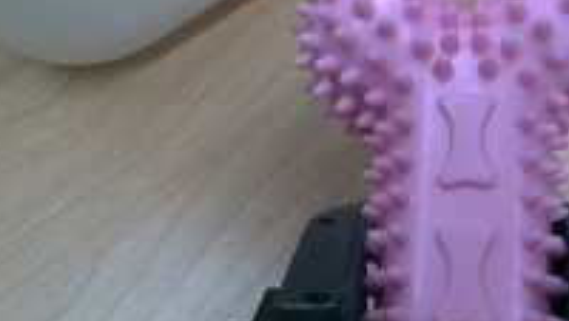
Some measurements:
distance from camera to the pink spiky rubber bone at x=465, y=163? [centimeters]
8.2 cm

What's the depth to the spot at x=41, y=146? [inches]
6.9 in

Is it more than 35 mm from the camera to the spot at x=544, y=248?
yes

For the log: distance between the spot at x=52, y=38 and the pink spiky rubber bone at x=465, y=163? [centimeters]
11.4 cm

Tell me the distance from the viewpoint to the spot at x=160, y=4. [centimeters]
16.0 cm

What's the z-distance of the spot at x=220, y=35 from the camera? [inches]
7.0 in

